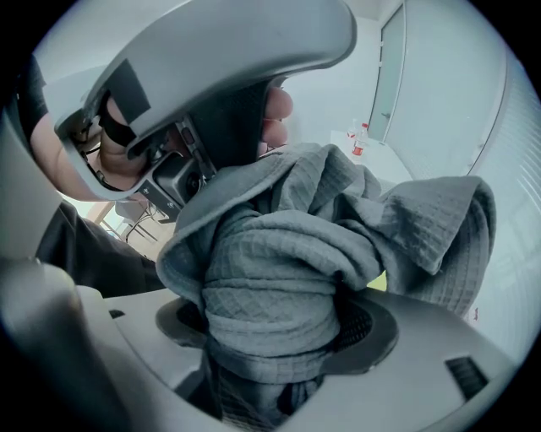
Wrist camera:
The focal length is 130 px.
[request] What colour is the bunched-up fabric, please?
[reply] Dark grey
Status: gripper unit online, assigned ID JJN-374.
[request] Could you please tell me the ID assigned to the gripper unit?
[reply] JJN-374
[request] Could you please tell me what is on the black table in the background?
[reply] The table in the background is actually white, and it has bottles on it.
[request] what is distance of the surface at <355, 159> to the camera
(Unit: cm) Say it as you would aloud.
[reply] seventy-two centimetres
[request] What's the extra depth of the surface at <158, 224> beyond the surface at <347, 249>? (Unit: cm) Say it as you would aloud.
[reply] one hundred forty-nine centimetres
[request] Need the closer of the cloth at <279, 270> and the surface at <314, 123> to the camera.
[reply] the cloth at <279, 270>
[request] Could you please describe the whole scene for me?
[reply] A fisheye view shows a bundled, textured grey cloth in front of the camera, surrounded by grey device parts. At the upper left, a person's hand is holding a grey device with a small camera-like part on it. Behind them is a bright room with pale walls and a white table with bottles on it.
